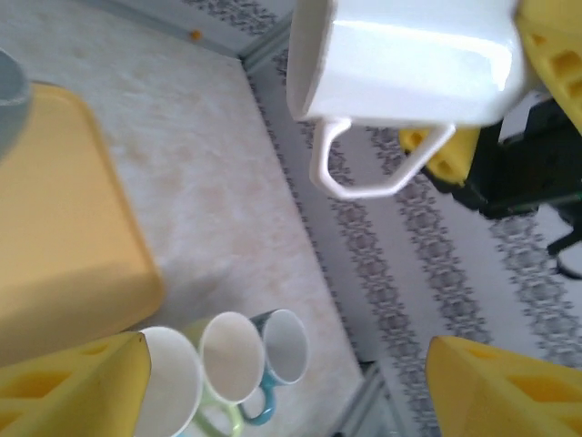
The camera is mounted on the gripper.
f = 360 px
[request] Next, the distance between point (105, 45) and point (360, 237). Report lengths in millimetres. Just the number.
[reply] 554
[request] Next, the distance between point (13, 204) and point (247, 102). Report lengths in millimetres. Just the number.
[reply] 492
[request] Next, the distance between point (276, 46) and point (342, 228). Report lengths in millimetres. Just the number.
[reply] 420
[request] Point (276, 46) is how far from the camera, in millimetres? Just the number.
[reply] 775
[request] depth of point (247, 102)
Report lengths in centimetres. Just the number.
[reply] 72
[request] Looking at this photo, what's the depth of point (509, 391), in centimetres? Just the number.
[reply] 6
